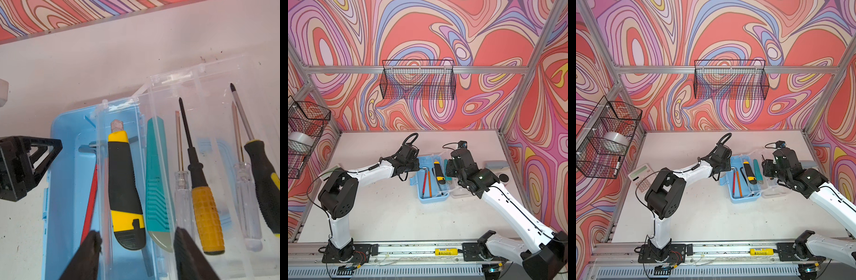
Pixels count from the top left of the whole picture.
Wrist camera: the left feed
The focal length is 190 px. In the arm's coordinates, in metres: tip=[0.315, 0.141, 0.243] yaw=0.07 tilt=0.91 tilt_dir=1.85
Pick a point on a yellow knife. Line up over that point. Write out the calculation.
Yellow knife: pixel (123, 186)
Going straight down, the gripper lands at: (162, 229)
Gap right in the image ≈ -0.046 m
Gap up in the image ≈ 0.046 m
Image right, in the arm's axes = (cos(yaw), sin(yaw)) = (cos(0.07), sin(0.07)) = (0.998, 0.070)
Image up, in the arm's axes = (-sin(yaw), cos(yaw)) = (-0.070, 0.998)
Move = gap right × image right + gap up × image up = -0.046 × (0.998, 0.070) + 0.046 × (-0.070, 0.998) = (-0.049, 0.043) m
New position = tip + move = (0.315, 0.141) + (-0.049, 0.043) = (0.266, 0.184) m
Length of the move = √((-0.049)² + 0.043²) = 0.065 m
Lined up before moving (within 0.02 m)? 0.065 ≥ 0.02, so no
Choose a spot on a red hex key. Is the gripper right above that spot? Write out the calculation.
Red hex key: pixel (90, 197)
Going straight down, the gripper lands at: (162, 229)
Gap right in the image ≈ -0.130 m
Gap up in the image ≈ 0.043 m
Image right, in the arm's axes = (cos(yaw), sin(yaw)) = (cos(0.07), sin(0.07)) = (0.998, 0.070)
Image up, in the arm's axes = (-sin(yaw), cos(yaw)) = (-0.070, 0.998)
Move = gap right × image right + gap up × image up = -0.130 × (0.998, 0.070) + 0.043 × (-0.070, 0.998) = (-0.133, 0.034) m
New position = tip + move = (0.315, 0.141) + (-0.133, 0.034) = (0.182, 0.175) m
Length of the move = √((-0.133)² + 0.034²) = 0.137 m
Lined up (within 0.02 m)? 0.137 ≥ 0.02, so no
